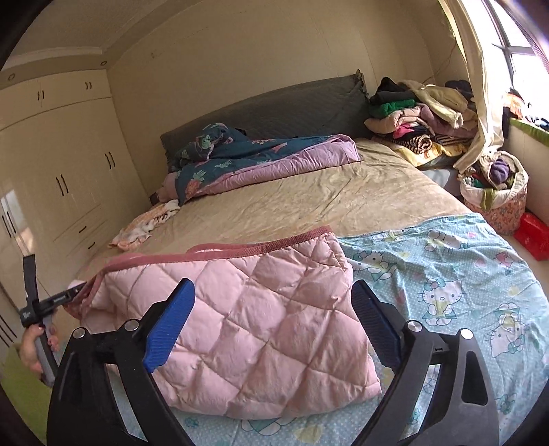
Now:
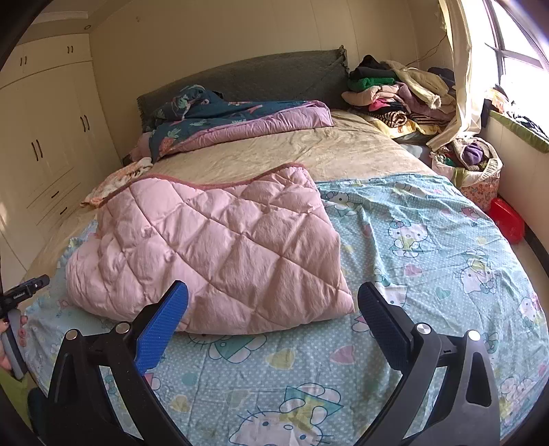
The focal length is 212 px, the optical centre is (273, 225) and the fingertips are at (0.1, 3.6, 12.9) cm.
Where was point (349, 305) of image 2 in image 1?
[376, 391]
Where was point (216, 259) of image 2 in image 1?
[244, 371]
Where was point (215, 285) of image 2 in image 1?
[245, 395]
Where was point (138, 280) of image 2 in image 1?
[170, 383]
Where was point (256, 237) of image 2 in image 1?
[280, 349]
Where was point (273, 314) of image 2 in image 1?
[303, 411]
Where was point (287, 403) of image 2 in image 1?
out of view
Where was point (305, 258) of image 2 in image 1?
[332, 367]
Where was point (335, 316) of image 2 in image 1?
[362, 401]
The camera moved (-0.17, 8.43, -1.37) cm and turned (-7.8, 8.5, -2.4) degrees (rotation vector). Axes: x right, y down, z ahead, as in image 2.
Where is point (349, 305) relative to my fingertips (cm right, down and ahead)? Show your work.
Match in image 1: (376, 391)
Lens distortion: too large to triangulate
Depth ≈ 23.7 cm
Right of the camera ≈ 9.4 cm
Down from the camera ≈ 9.9 cm
From the fingertips = (right, down, depth) - fingertips = (9.4, 9.9, 23.7) - (0.1, 3.6, 12.9) = (9.3, 6.3, 10.8) cm
Between the fingers? no
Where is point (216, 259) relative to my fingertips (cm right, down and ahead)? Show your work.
Match in image 1: (244, 371)
Lens distortion: too large to triangulate
Depth ≈ 26.2 cm
Right of the camera ≈ -7.3 cm
Down from the camera ≈ 4.4 cm
From the fingertips = (right, down, depth) - fingertips = (-7.3, 4.4, 26.2) - (0.1, 3.6, 12.9) = (-7.4, 0.8, 13.3) cm
Between the fingers? no
